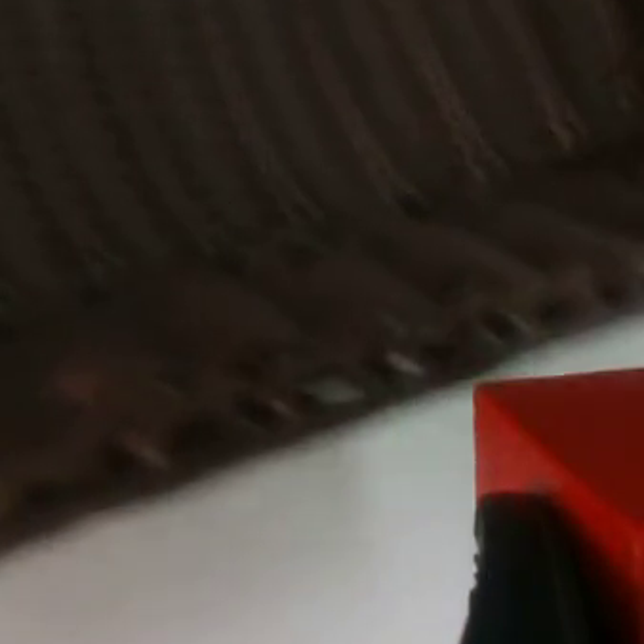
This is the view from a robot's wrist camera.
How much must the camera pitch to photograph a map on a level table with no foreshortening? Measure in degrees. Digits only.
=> 16
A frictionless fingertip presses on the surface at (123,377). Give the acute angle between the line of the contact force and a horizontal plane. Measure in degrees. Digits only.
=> 29
